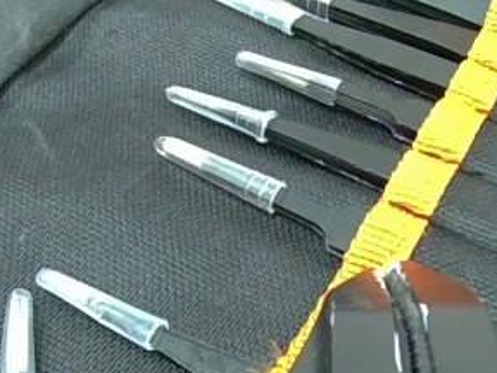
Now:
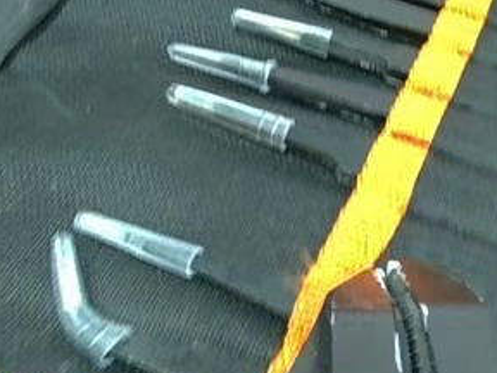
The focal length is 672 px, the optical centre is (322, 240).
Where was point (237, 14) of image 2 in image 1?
[242, 55]
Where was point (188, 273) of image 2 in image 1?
[148, 348]
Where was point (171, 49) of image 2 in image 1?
[169, 90]
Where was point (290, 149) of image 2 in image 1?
[278, 213]
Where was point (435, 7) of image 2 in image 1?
[457, 58]
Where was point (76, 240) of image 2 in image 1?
[35, 300]
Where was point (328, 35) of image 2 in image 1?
[337, 84]
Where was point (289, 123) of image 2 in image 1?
[280, 185]
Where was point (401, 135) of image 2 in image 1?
[400, 203]
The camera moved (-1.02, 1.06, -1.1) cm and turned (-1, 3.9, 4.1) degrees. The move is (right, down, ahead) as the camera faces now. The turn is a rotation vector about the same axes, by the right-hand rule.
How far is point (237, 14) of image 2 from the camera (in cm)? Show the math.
In image 1: (242, 55)
Lens distortion: small
With the camera's turn undone = (242, 55) rotated by (1, -3.9, -4.1) degrees = (181, 48)
Parallax in x = 181 - 237 = -56 px
Pixels from centre = 181 - 322 = -141 px
Depth = (focal length * move right - pixels from centre * move ahead) / parallax = (672 * (-1.02) - (-141) * (-1.1)) / (-56) = (-685.44 - 155.1) / (-56) = -840.54 / (-56) = 15.0 cm
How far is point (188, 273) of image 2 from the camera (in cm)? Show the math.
In image 1: (148, 348)
Lens distortion: small
With the camera's turn undone = (148, 348) rotated by (1, -3.9, -4.1) degrees = (107, 352)
Parallax in x = 107 - 188 = -81 px
Pixels from centre = 107 - 322 = -215 px
Depth = (focal length * move right - pixels from centre * move ahead) / parallax = (672 * (-1.02) - (-215) * (-1.1)) / (-81) = (-685.44 - 236.5) / (-81) = -921.94 / (-81) = 11.4 cm
